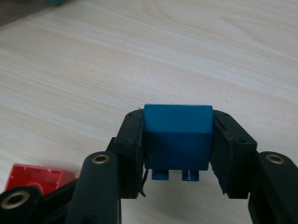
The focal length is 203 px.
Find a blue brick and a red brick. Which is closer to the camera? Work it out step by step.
Blue brick: at (176, 133), depth ≈ 9.0 cm
Red brick: at (35, 178), depth ≈ 12.9 cm
Depths: 9.0 < 12.9
Answer: blue brick
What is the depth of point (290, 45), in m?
0.184
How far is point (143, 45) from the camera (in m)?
0.185
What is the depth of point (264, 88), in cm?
16.7
